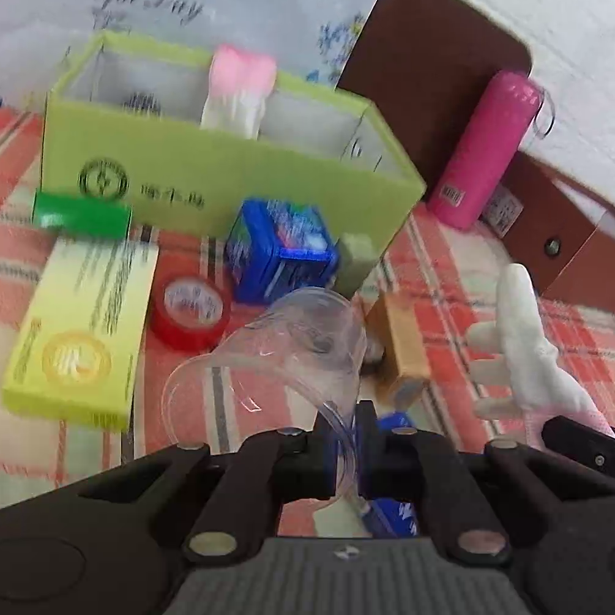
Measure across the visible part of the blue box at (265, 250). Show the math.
True span ≈ 7.2 cm
Edge pixels: (226, 259), (329, 236)
Apparent span = √((329 − 226)² + (259 − 236)²) = 106 px
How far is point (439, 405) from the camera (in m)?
0.316
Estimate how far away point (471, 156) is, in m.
0.482
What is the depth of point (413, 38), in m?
0.413
